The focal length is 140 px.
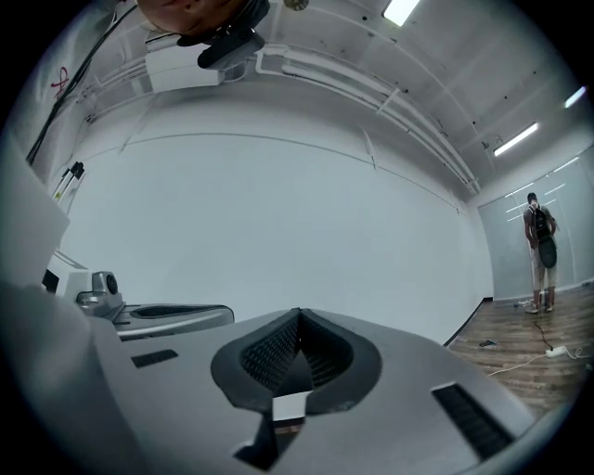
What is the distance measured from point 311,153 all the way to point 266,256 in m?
0.87

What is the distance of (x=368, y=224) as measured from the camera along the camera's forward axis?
98.1 centimetres

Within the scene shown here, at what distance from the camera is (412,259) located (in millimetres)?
1031

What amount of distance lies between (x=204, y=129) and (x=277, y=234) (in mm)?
1072

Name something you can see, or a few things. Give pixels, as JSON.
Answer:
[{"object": "person", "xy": [538, 243]}]

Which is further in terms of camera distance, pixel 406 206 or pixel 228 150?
pixel 406 206

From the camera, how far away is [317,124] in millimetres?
1163

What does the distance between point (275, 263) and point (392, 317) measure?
0.93m

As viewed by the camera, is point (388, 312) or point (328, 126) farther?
point (328, 126)

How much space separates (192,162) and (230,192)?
391mm

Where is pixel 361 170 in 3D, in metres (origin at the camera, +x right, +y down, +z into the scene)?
(0.567, -0.612, 1.128)

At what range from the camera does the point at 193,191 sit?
71.1 centimetres

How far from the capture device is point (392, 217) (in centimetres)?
107.8

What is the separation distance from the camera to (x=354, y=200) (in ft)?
3.28

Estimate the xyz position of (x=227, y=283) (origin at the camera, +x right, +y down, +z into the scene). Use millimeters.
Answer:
(-359, 231, 649)

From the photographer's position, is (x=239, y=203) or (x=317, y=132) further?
(x=317, y=132)

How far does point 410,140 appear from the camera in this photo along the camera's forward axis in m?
1.75

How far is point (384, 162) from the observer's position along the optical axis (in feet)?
4.16
